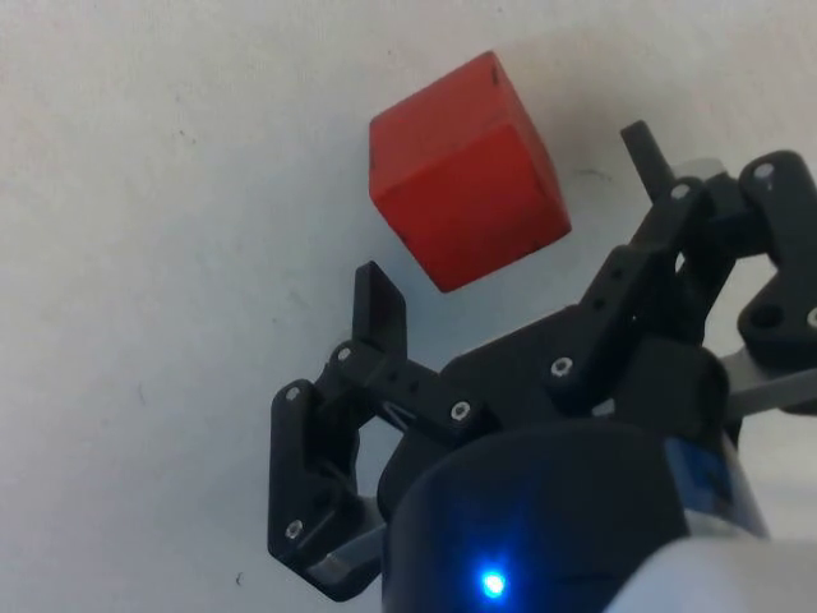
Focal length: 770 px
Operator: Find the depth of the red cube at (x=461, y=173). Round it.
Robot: 9 inches.
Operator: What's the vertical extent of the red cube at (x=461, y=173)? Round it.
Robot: 2 inches.
